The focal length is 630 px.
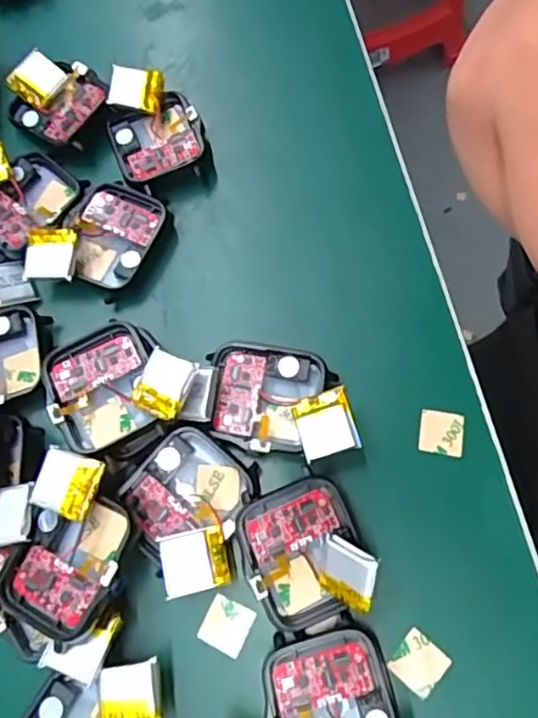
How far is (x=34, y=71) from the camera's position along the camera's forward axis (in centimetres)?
27.2

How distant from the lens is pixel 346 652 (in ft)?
0.676

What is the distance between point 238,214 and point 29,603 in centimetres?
16.2

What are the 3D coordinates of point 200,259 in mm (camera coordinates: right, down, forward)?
(-28, -41, 257)

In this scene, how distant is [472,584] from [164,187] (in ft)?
0.624

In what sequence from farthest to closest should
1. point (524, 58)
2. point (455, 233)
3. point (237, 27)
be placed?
1. point (455, 233)
2. point (237, 27)
3. point (524, 58)

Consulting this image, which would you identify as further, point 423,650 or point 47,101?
point 47,101

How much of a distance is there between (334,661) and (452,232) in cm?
92.1

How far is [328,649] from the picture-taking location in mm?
206

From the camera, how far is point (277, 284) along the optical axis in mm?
254

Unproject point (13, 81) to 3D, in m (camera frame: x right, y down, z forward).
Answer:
(-0.112, -0.122, 0.272)

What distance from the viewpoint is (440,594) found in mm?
215

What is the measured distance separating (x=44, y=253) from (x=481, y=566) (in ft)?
0.646

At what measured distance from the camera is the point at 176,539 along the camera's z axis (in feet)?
0.699

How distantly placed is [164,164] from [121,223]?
3.1cm

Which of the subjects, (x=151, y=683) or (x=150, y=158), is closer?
(x=151, y=683)

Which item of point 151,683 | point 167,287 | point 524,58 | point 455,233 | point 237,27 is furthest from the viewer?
point 455,233

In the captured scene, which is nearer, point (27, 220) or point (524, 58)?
point (524, 58)

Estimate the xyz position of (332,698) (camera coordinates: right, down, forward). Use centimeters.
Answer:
(2.0, 10.5, 20.1)

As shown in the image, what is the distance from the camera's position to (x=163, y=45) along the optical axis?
28.9cm

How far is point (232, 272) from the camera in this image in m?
0.256

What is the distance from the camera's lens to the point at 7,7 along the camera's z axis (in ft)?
0.984

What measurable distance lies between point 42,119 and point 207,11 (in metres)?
0.097
